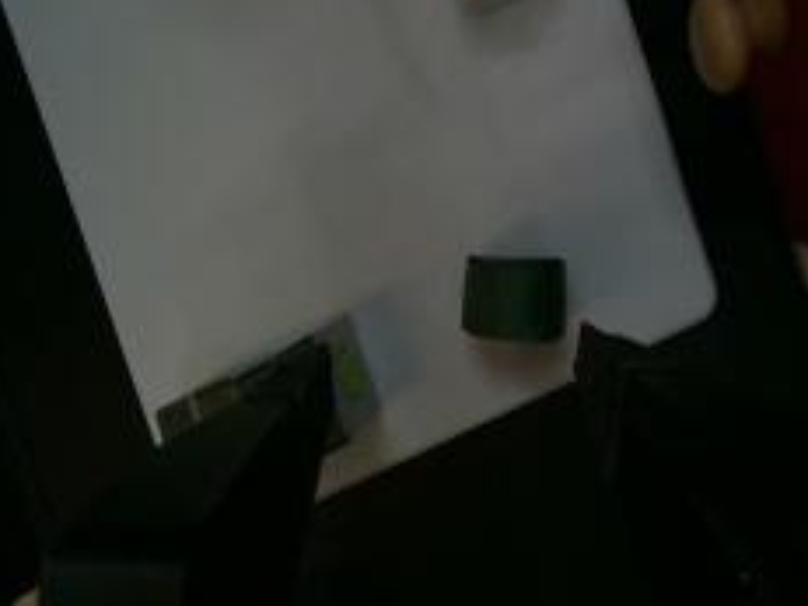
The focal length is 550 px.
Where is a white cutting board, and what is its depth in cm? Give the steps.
Pixel: (274, 106)
Opposite edges: (72, 198), (623, 15)
Apparent size = √((623 − 72)² + (198 − 15)²) = 581 px
True size ≈ 26.8 cm
Depth = focal length × true size ÷ apparent size = 550 × 26.8 ÷ 581 = 25.4 cm
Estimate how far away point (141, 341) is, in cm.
27.7
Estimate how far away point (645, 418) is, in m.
0.110
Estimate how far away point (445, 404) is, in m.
0.241
